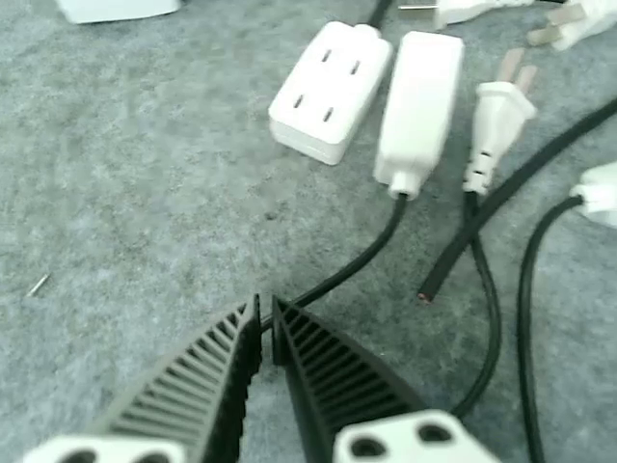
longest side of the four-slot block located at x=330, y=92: 4.9 cm
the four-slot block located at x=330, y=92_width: 2.8 cm
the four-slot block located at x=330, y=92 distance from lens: 14.1 cm
